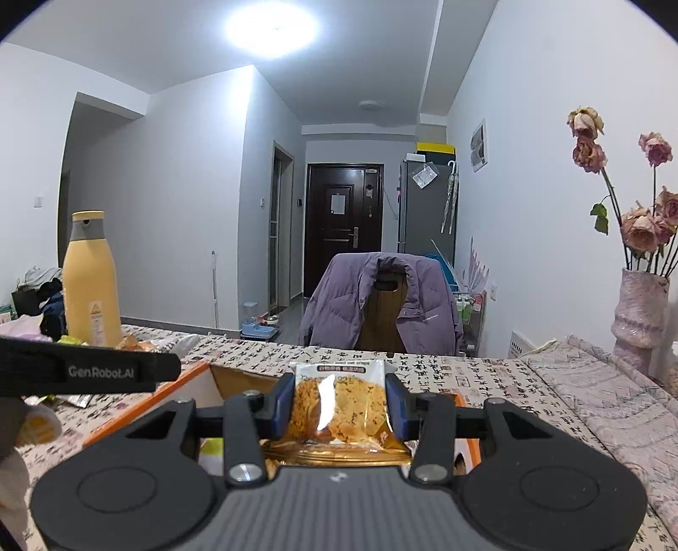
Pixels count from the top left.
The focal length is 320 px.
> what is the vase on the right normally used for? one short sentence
It's used to hold and display flowers.
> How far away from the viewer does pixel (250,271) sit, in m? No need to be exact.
3.0 metres
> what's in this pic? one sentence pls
A black gripper holds a clear-fronted packet of brown food over an open box on a patterned table, with a white-walled room and a dark door behind.
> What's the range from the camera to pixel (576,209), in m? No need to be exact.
0.8 metres
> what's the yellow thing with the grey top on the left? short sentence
It looks like a bottle or flask.
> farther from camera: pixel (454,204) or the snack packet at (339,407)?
pixel (454,204)
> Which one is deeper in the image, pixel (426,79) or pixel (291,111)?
pixel (291,111)
